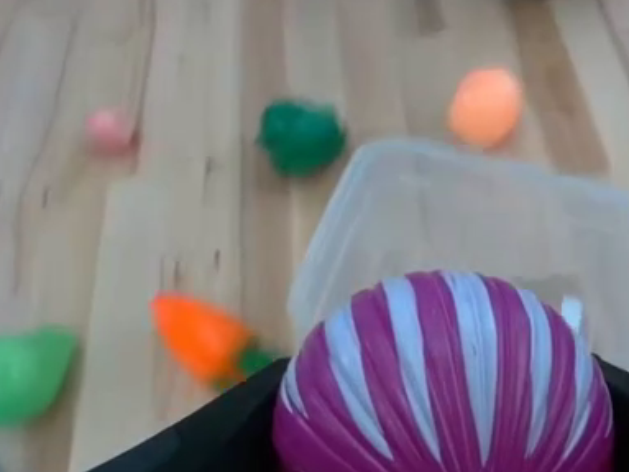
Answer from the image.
If the gripper moved sideways into the tupperware, which side of the gripper, right or left, would trail behind the contact, as the camera sees it? Left
A gripper sweeps horizontally across the image from the left edge to the right edge. Which does it pass first, the orange carrot or the tupperware? The orange carrot
To spot the orange carrot near the beginning of an edge-to-edge sweep of the photo, should the sweep begin at the right or left edge? Left
